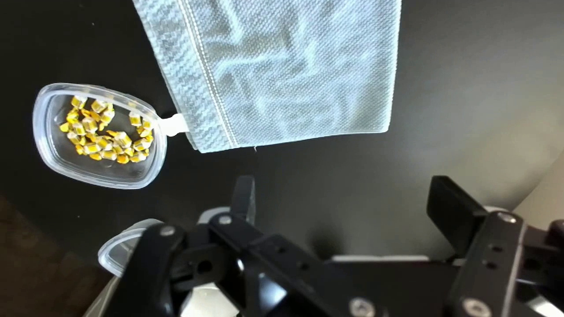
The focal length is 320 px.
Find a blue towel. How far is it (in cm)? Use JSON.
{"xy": [279, 66], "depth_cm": 46.7}
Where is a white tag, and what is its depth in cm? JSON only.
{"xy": [173, 124], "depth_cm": 51.9}
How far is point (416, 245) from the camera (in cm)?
78.9
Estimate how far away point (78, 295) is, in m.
2.114
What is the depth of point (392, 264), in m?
0.095
